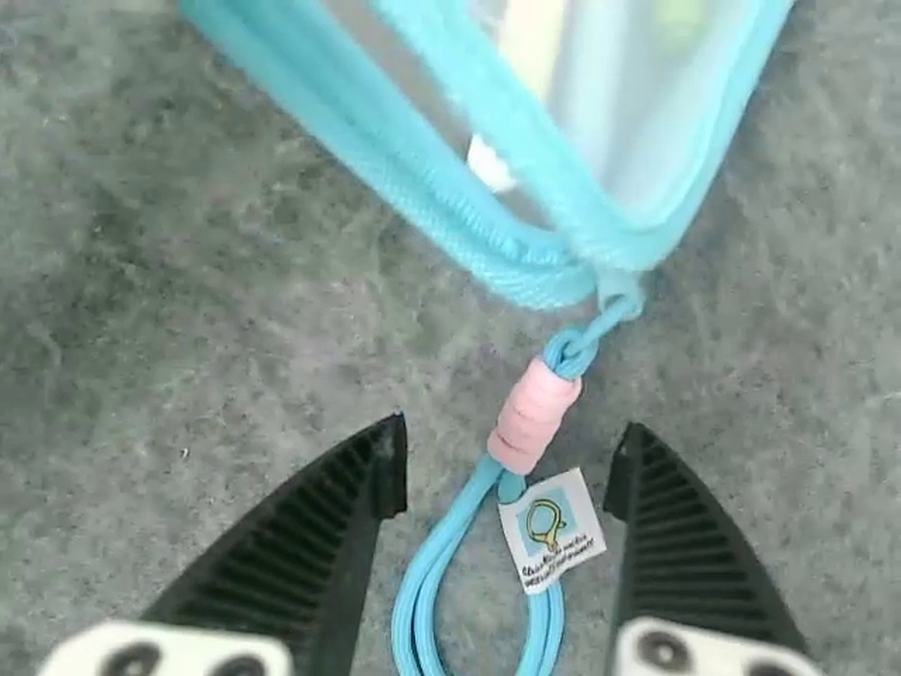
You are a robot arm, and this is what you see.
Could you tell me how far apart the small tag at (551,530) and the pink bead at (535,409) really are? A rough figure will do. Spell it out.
Fifty-two millimetres
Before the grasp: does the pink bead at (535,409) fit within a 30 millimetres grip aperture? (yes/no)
Yes
